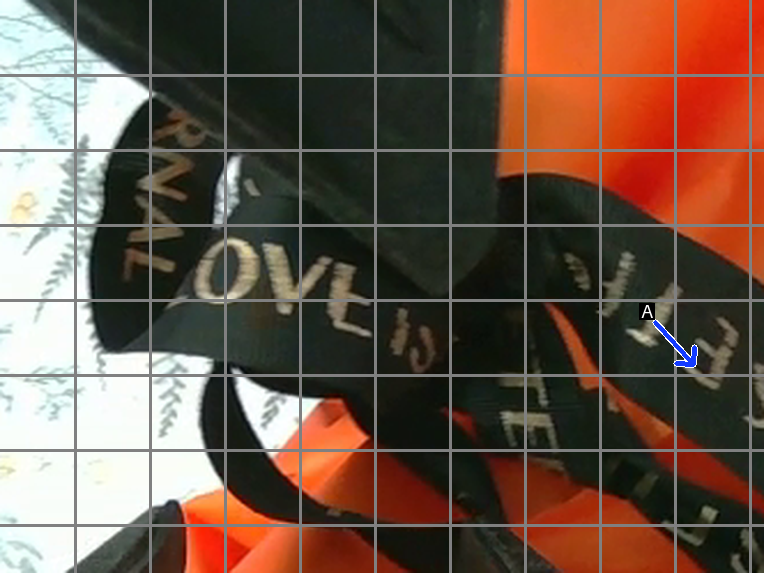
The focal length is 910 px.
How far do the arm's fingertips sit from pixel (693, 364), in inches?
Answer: around 2.5 inches
